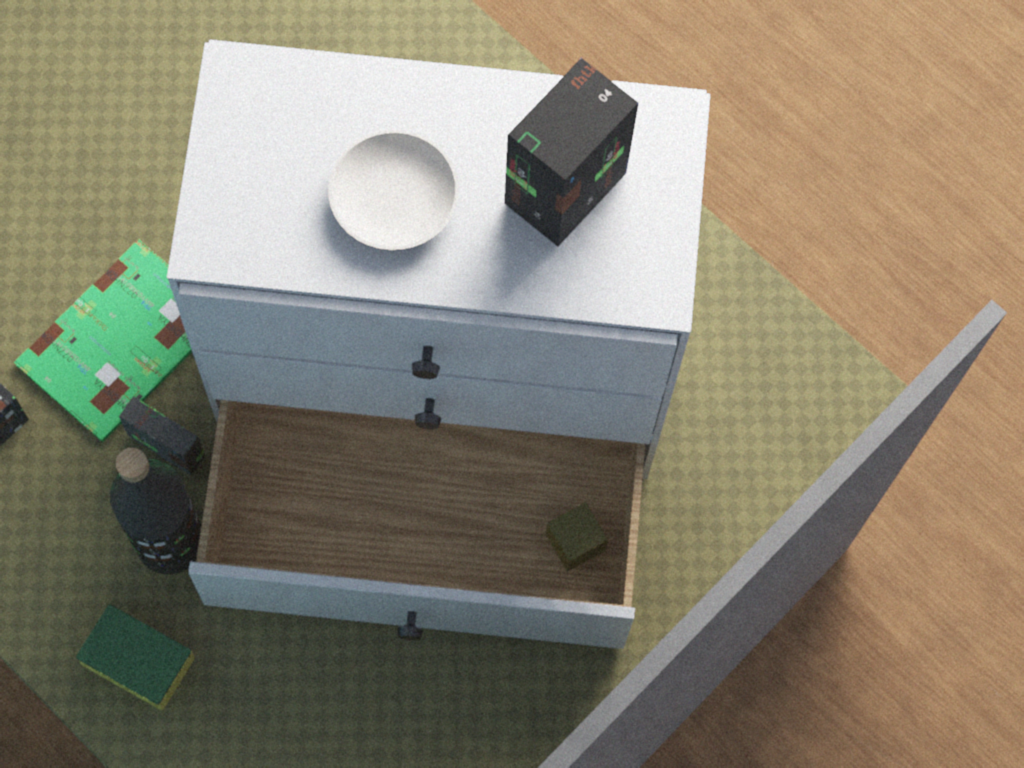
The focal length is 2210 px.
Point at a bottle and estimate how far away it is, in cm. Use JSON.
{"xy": [155, 512], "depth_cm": 221.6}
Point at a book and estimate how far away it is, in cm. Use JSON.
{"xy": [111, 343], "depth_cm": 248.1}
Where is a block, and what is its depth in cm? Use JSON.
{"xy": [576, 536], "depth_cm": 237.3}
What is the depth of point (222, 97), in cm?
206.6
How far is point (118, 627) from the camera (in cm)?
235.1
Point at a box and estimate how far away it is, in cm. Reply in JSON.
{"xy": [162, 435], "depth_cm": 238.4}
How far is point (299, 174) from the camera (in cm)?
204.2
